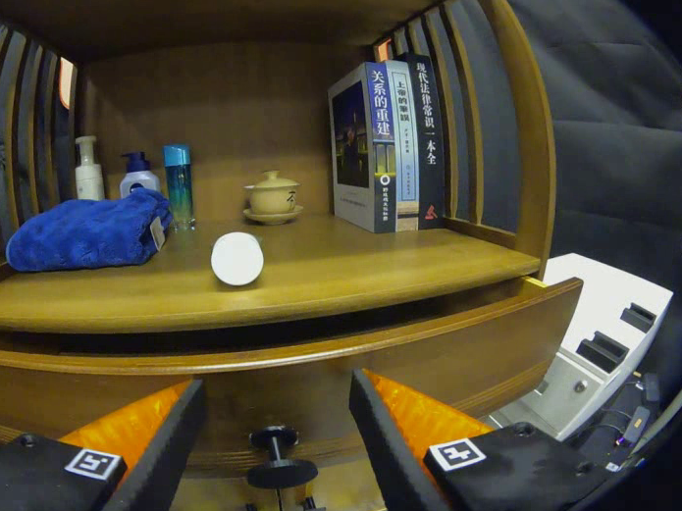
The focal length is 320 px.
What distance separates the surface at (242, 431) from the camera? 13.7 cm
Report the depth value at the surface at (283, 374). 13.7 cm
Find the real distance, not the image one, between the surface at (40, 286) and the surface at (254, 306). 21.9 cm
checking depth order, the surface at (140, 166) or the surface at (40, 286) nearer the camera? the surface at (40, 286)
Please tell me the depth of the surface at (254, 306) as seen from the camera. 20.1 cm
